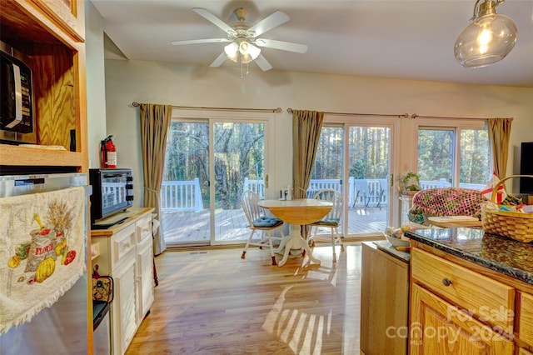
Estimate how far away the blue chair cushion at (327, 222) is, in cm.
314.8
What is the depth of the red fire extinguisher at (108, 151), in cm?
199.5
